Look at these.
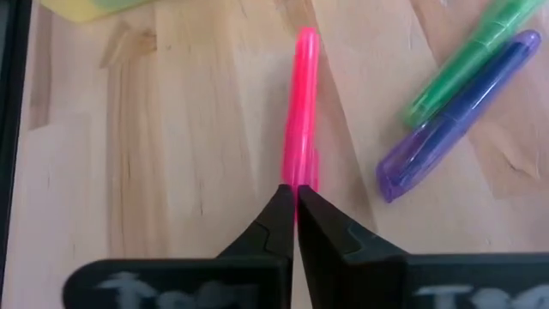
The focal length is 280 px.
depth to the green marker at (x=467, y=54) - 4.4 inches
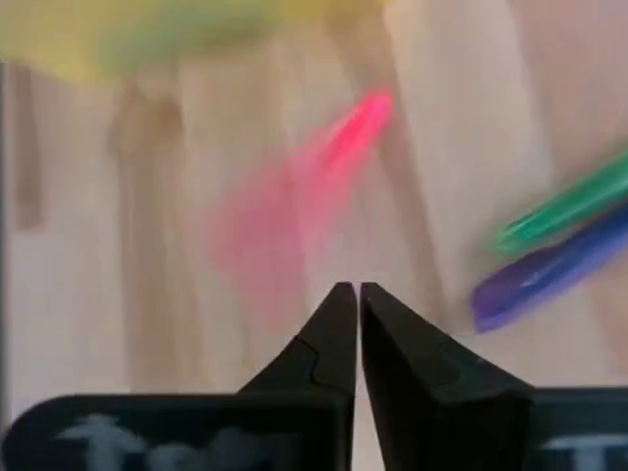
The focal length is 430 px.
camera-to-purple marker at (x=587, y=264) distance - 5.1 inches
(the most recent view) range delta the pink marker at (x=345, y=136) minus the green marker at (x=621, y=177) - 1.2 inches
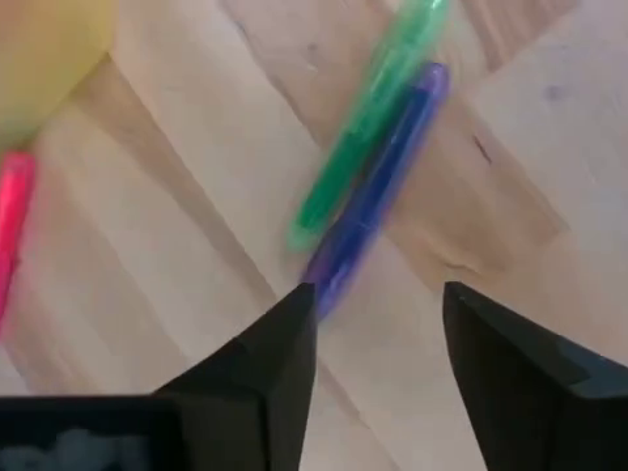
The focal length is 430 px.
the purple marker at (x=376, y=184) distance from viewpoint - 5.1 inches
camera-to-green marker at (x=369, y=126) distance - 5.1 inches
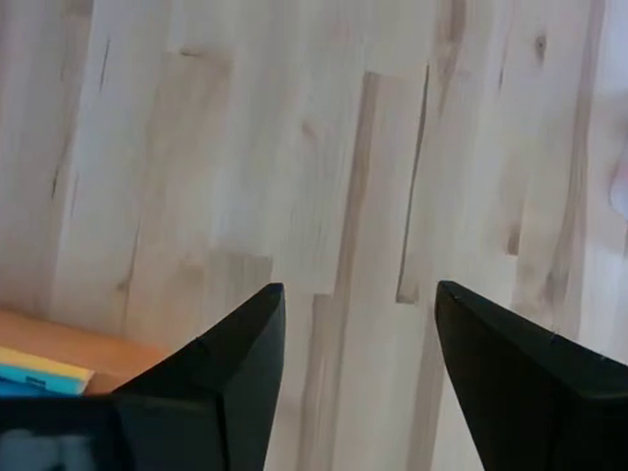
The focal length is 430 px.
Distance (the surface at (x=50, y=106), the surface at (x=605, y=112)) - 15.3 inches
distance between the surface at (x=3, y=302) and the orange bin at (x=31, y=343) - 1.8 inches
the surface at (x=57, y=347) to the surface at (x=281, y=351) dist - 8.3 inches
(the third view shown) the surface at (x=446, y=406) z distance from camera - 5.2 inches
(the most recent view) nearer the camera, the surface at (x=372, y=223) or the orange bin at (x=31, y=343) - the orange bin at (x=31, y=343)
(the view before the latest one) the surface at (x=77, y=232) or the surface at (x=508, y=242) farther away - the surface at (x=77, y=232)
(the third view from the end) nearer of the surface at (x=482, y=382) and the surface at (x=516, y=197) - the surface at (x=482, y=382)
